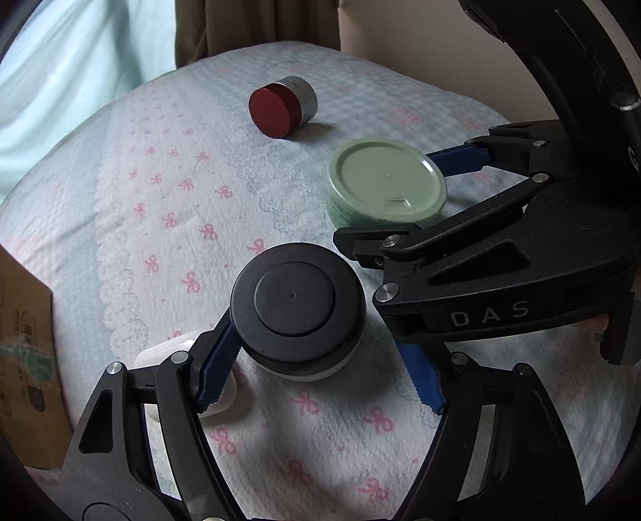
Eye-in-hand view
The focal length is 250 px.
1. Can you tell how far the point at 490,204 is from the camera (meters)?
0.068
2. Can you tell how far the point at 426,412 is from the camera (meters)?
0.092
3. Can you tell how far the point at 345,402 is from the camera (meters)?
0.098
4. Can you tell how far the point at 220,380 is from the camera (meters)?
0.076
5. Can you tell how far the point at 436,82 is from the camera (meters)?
0.450
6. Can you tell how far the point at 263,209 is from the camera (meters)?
0.162
